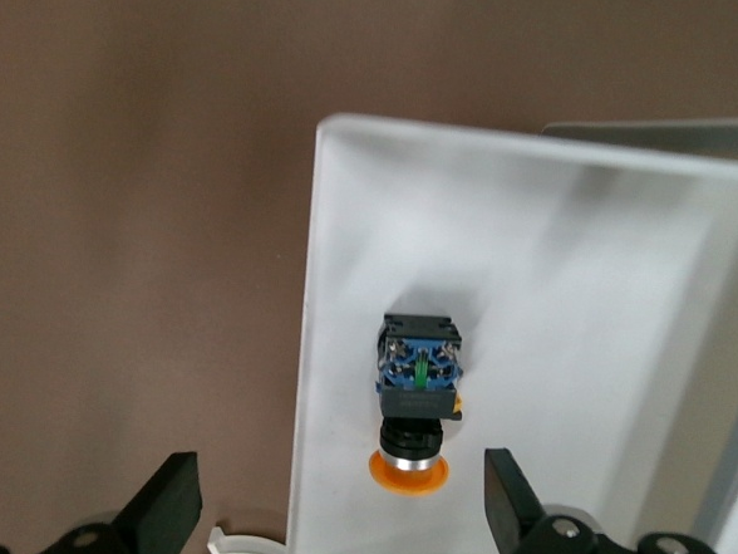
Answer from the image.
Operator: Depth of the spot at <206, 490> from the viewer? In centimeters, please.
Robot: 52.6cm
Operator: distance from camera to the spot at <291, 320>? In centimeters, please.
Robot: 46.5cm
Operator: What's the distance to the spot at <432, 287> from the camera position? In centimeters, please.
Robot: 22.1cm
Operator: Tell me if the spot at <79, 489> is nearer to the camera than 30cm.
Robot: no
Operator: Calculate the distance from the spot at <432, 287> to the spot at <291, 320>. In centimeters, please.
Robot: 26.7cm
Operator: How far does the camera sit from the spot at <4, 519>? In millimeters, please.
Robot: 538mm
